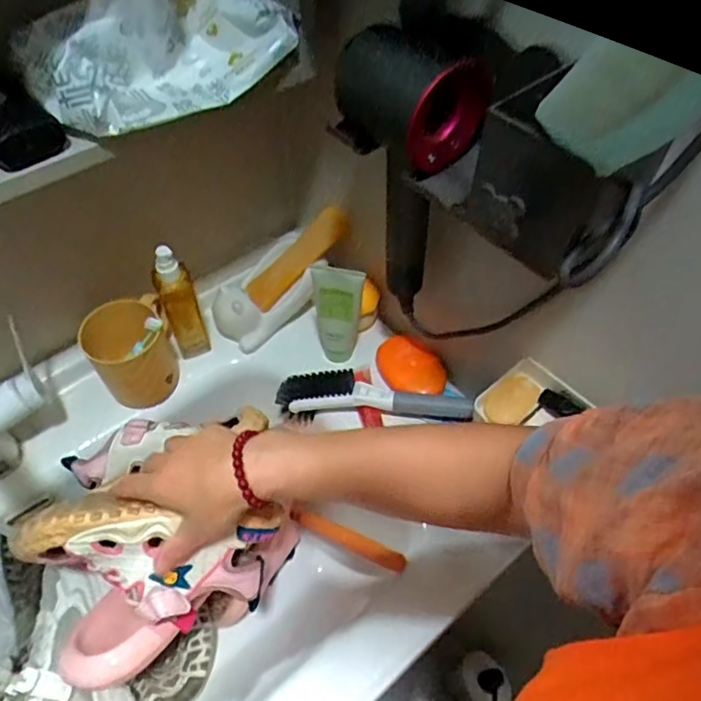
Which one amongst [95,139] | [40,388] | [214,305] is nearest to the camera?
[95,139]

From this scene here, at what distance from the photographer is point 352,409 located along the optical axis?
2.049 feet

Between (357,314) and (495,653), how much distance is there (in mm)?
718

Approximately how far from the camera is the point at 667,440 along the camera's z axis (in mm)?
266

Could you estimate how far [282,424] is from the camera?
26.37 inches

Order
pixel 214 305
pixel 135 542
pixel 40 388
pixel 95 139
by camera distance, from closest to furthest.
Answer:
pixel 95 139
pixel 135 542
pixel 40 388
pixel 214 305

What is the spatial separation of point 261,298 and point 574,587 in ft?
1.737

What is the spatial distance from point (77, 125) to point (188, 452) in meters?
0.260

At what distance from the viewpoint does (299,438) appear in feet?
1.403

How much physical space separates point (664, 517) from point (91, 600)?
52.1cm

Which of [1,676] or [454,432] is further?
[1,676]

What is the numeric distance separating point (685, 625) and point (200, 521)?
328 mm

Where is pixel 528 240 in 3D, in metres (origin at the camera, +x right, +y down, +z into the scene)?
(0.112, -0.069, 0.348)

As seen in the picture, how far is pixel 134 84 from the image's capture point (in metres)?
0.441

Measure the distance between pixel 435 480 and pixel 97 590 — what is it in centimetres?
36.8

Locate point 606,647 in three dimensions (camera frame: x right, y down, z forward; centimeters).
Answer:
(11.1, 12.9, 24.2)

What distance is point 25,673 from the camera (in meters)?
0.484

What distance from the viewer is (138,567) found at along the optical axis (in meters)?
0.468

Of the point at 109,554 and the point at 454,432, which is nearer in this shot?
the point at 454,432

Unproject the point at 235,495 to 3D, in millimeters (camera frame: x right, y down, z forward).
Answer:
(-86, 109, 415)

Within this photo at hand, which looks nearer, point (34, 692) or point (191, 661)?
point (34, 692)

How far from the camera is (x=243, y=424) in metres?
0.604

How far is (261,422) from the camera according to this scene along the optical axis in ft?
1.982
